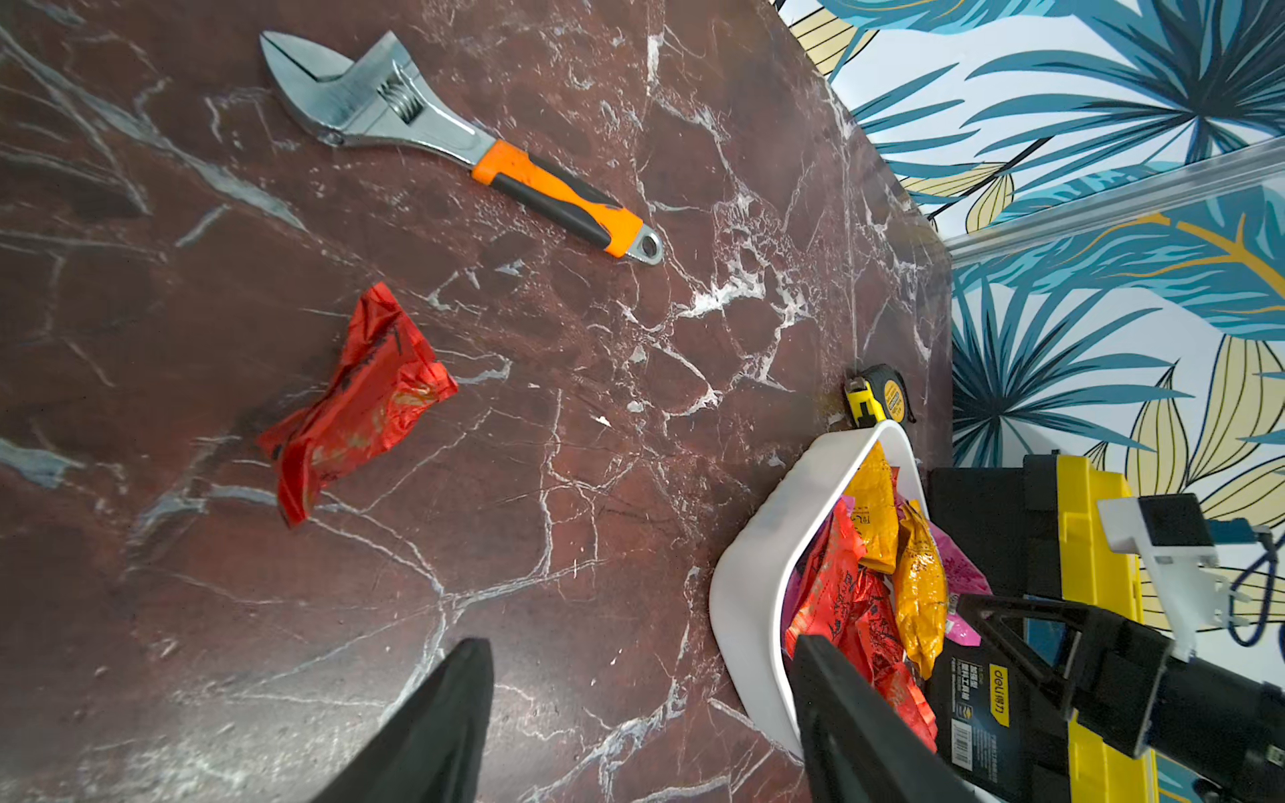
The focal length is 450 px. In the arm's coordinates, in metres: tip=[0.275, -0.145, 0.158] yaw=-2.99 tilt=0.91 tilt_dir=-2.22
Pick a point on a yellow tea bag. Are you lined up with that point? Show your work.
Yellow tea bag: at (872, 483)
Where the gripper would land if it went straight down: (422, 552)
Error right in the picture ≈ 0.307 m
Error up in the picture ≈ 0.019 m
Picture right, in the arm's axes = (cos(yaw), sin(yaw)) = (cos(-2.99), sin(-2.99)) = (-0.989, -0.151)
Picture up, in the arm's axes = (-sin(yaw), cos(yaw)) = (0.151, -0.989)
Move = error right * picture right + error up * picture up = 0.307 * (-0.989, -0.151) + 0.019 * (0.151, -0.989) = (-0.301, -0.065) m
Goal = tip + move = (0.275, -0.145) + (-0.301, -0.065) = (-0.026, -0.210) m
Distance to move = sqrt((-0.301)^2 + (-0.065)^2) = 0.308 m
Lined up (within 0.02 m)? 0.308 >= 0.02, so no
